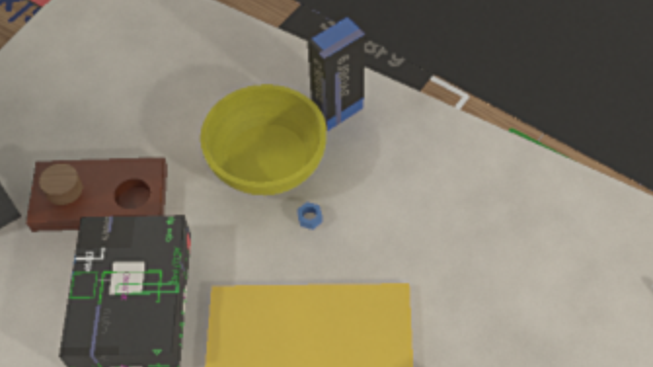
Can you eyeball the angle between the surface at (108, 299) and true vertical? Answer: 90°.
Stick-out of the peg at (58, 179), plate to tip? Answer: 1.0 cm.
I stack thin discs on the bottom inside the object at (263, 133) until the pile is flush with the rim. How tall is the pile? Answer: 2.2 cm.
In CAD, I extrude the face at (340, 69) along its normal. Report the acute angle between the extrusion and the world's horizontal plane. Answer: 0°.
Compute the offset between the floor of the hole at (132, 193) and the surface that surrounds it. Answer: 0.9 cm.
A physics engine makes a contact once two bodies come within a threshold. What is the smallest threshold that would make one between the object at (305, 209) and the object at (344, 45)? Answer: 5.3 cm.
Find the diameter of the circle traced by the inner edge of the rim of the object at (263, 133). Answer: 6.3 cm.
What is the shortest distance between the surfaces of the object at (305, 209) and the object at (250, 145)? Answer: 1.0 cm.
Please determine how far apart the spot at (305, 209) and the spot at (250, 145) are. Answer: 5.5 cm.
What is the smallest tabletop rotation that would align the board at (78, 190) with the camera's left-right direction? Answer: 2°.
